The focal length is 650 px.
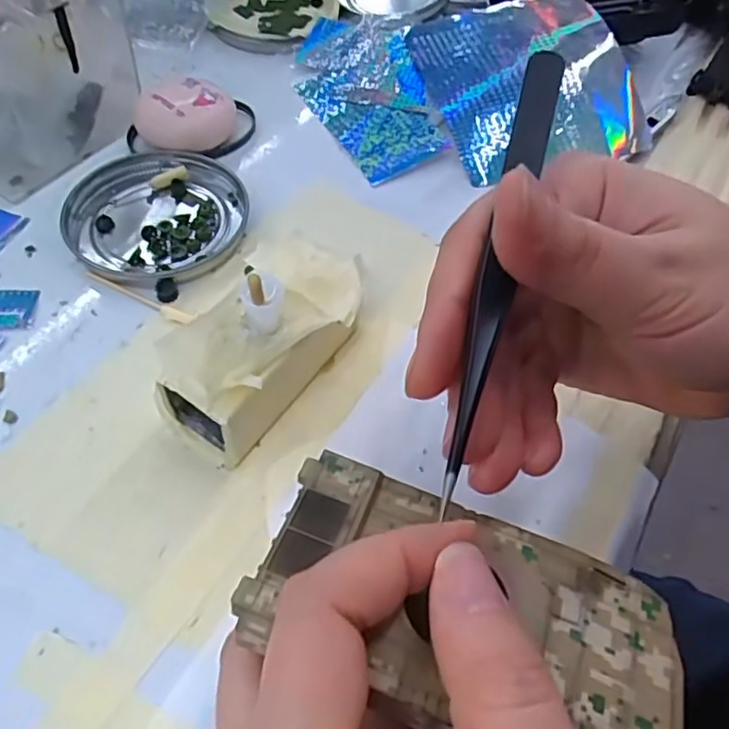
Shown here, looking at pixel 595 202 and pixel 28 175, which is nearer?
pixel 595 202

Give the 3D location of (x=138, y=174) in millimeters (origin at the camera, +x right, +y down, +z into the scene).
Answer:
(-109, -92, 309)

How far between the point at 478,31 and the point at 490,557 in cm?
30.6

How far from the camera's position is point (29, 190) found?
303 mm

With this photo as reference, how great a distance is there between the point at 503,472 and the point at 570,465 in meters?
0.09

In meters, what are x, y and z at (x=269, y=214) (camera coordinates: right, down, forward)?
(-0.044, -0.070, 0.300)

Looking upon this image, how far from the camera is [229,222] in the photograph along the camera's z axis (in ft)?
0.97

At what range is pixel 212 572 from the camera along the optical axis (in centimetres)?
20.9

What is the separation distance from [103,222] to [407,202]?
140 mm

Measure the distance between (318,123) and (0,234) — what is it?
0.535 feet

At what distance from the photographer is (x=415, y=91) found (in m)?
0.34

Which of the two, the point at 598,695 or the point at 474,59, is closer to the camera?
the point at 598,695

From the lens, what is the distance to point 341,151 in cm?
32.8

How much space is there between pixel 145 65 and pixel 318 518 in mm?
307

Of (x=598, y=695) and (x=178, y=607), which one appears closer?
(x=598, y=695)

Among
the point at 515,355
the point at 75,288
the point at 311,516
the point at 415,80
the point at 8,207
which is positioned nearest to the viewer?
the point at 311,516

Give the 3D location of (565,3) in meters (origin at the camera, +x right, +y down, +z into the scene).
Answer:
(0.114, -0.205, 0.359)

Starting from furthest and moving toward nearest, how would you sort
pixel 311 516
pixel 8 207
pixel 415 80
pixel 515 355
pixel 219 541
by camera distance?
pixel 415 80 → pixel 8 207 → pixel 219 541 → pixel 515 355 → pixel 311 516

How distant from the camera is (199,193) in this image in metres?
0.30

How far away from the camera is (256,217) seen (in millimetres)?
299

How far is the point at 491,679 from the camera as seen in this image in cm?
12.2

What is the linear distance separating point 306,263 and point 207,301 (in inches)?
2.09

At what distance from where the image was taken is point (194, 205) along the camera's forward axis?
11.78 inches
